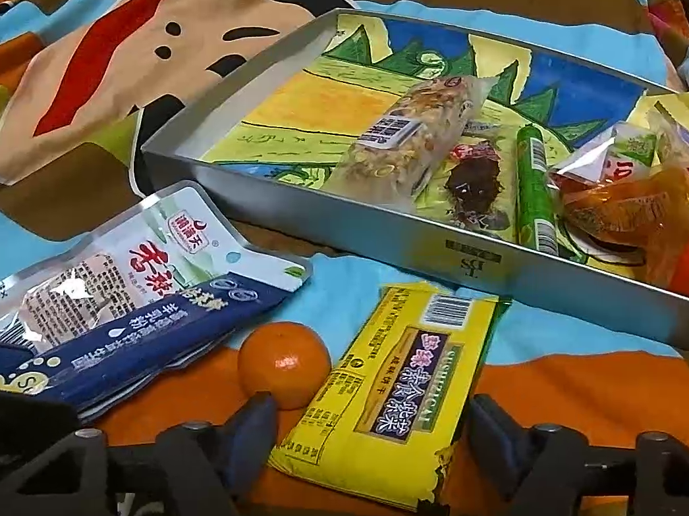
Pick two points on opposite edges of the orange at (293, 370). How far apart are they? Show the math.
Real span ≈ 3.2 cm
Opposite edges: (242, 343), (322, 386)
Span in the image = √((322 - 242)² + (386 - 343)²) = 91 px
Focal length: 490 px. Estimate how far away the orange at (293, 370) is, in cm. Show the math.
Distance = focal length · real span / span in the image = 490 · 3.2 / 91 = 17.2 cm
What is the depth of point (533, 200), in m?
0.237
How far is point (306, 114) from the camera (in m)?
0.319
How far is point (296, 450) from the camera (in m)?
0.141
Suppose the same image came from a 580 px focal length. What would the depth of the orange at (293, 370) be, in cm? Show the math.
Distance = focal length · real span / span in the image = 580 · 3.2 / 91 = 20.4 cm
